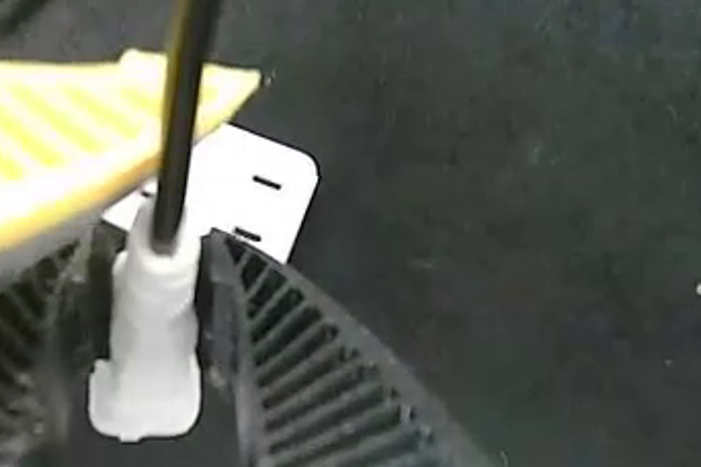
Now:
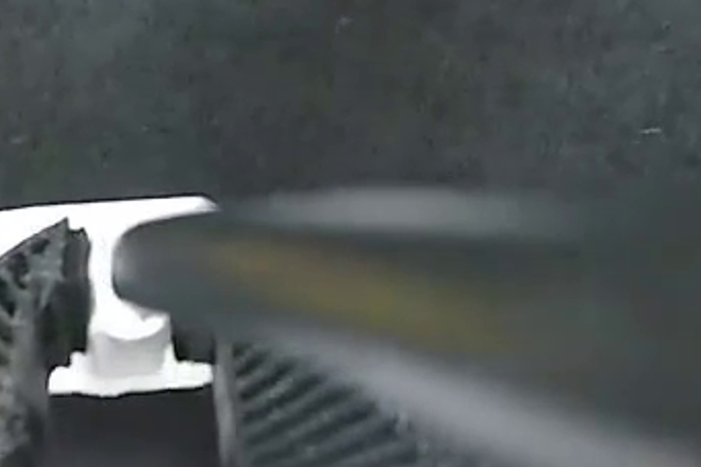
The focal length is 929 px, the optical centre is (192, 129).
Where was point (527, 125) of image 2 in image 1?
[583, 82]
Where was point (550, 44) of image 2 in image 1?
[615, 29]
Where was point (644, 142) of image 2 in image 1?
[661, 115]
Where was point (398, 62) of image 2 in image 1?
[504, 12]
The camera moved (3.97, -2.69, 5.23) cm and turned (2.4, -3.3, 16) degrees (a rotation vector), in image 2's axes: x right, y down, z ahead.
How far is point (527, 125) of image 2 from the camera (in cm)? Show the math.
In image 1: (583, 82)
Lens distortion: small
Without the rotation = (583, 82) rotated by (-2.4, 3.3, -16) degrees = (622, 4)
Shift in y = 4 - 125 = -121 px
Pixels from centre = 4 - 129 = -125 px
Depth = (focal length * move down - pixels from centre * move ahead) / shift = (929 * (-2.69) - (-125) * 5.23) / (-121) = (-2499.01 - (-653.75)) / (-121) = -1845.26 / (-121) = 15.3 cm
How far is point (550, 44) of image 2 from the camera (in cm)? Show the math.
In image 1: (615, 29)
Lens distortion: small
Without the rotation = (615, 29) rotated by (-2.4, 3.3, -16) degrees = (638, -57)
Shift in y = -57 - 44 = -101 px
Pixels from centre = -57 - 129 = -186 px
Depth = (focal length * move down - pixels from centre * move ahead) / shift = (929 * (-2.69) - (-186) * 5.23) / (-101) = (-2499.01 - (-972.78)) / (-101) = -1526.23 / (-101) = 15.1 cm
